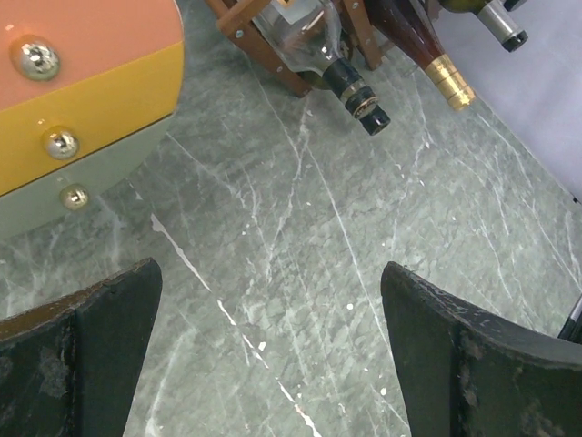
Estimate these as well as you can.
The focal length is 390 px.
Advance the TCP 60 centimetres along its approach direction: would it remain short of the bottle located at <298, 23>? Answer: No.
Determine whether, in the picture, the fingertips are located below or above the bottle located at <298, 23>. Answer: In the picture, the fingertips are below the bottle located at <298, 23>.
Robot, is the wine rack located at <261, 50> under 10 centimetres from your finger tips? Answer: No.
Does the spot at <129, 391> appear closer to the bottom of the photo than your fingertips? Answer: Yes.
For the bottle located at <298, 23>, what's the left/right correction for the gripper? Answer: With respect to the gripper tips, the lateral displacement of the bottle located at <298, 23> is 1.5 centimetres to the right.
